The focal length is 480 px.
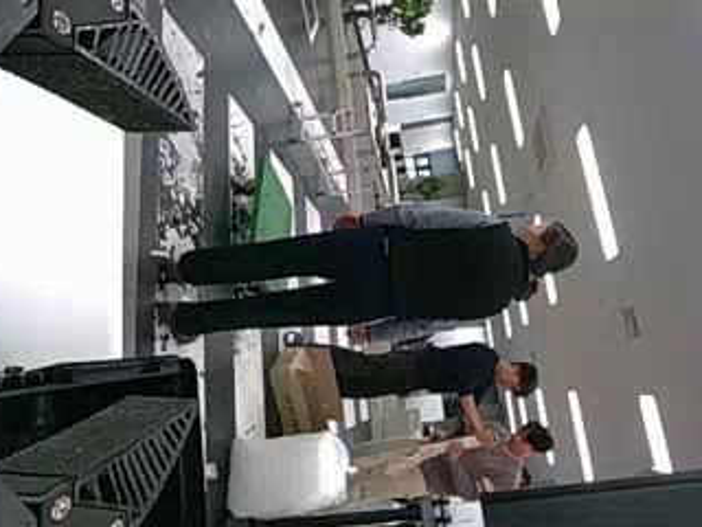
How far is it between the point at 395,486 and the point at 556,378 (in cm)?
469.5

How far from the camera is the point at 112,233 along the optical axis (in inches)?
22.80

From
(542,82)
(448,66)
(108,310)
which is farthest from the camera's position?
(448,66)

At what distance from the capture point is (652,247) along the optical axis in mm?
3382

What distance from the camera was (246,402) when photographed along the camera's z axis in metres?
2.698

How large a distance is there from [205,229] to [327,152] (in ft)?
12.305

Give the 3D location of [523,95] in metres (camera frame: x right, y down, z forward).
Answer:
(2.365, -2.305, 6.412)

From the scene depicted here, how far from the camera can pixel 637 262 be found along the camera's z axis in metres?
3.694

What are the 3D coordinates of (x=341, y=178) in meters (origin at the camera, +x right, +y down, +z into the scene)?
(-0.129, -1.182, 6.672)

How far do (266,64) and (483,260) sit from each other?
282.7 centimetres

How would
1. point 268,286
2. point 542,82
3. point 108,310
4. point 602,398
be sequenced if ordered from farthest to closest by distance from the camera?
point 542,82 → point 602,398 → point 268,286 → point 108,310

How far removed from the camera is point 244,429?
262.7cm

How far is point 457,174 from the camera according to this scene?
10.630 m

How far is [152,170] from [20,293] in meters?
1.753

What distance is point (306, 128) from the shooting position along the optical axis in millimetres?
5096

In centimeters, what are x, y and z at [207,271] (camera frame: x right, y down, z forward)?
(-64.2, 3.4, 216.5)

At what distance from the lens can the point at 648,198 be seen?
336.9cm

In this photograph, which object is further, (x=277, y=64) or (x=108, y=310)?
(x=277, y=64)

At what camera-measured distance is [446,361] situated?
3.417 meters

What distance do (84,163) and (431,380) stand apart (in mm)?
3176

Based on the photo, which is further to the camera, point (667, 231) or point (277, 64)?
point (277, 64)

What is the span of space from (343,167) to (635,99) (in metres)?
4.136
